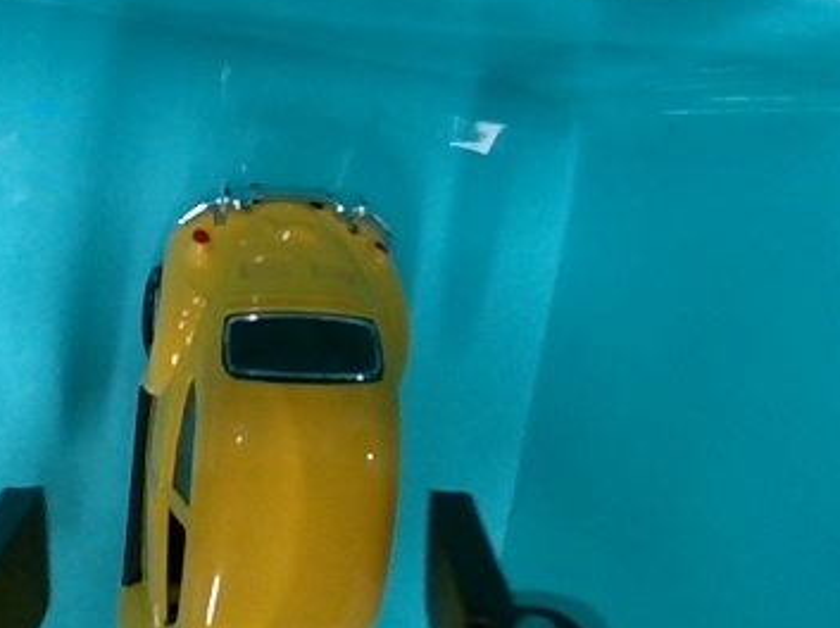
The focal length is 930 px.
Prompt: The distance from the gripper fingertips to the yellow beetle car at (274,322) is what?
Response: roughly 5cm

